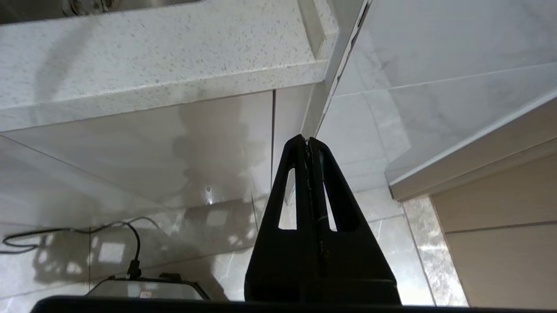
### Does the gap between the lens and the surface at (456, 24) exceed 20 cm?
yes

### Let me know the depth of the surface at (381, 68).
~29.3 cm

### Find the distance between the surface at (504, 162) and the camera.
~60.8 cm

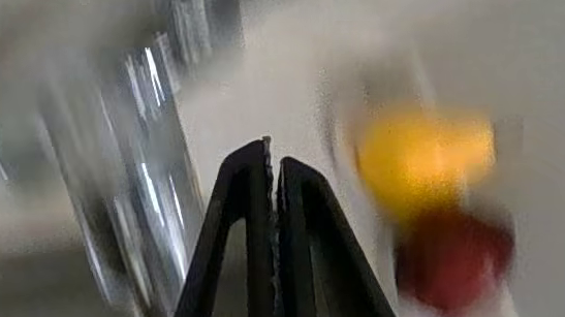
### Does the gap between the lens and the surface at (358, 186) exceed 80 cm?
no

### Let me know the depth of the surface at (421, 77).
~59.2 cm

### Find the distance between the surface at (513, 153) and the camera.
~55.3 cm

